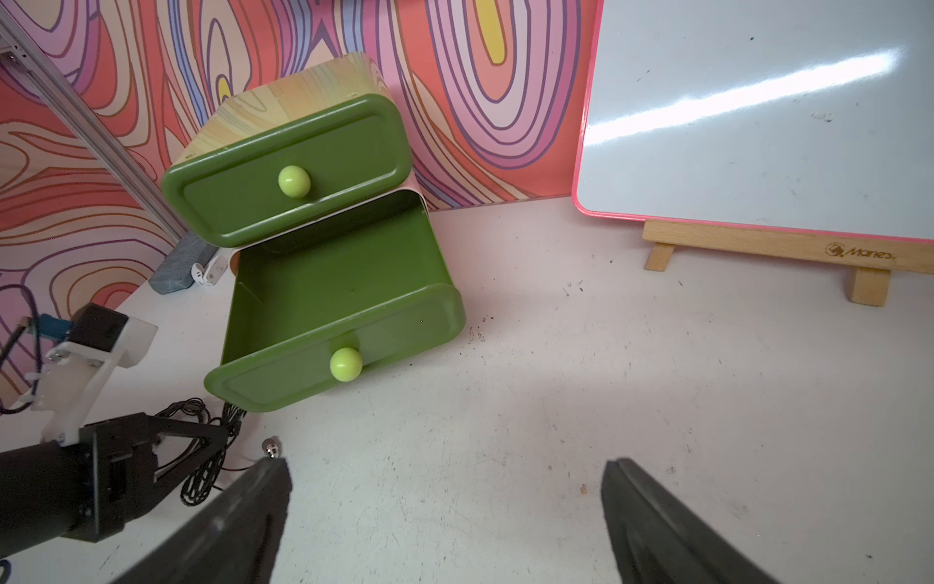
<question>How far is the drawer at (x=333, y=282) from my fingertips? Round it. Spell it out.</question>
<answer>Thirty centimetres.</answer>
